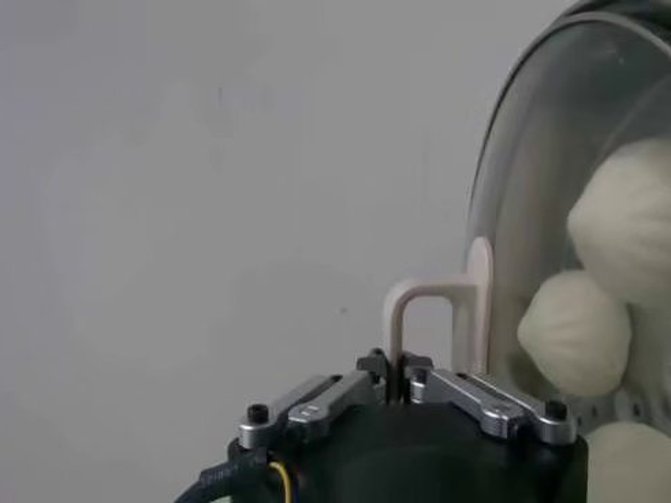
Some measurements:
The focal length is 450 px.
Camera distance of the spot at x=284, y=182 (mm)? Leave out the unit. 483
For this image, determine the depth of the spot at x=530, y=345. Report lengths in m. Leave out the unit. 0.27
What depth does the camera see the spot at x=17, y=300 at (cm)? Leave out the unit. 52
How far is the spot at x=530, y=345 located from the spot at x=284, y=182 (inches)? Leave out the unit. 12
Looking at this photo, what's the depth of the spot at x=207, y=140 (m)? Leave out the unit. 0.49
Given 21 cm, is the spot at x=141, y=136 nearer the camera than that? no
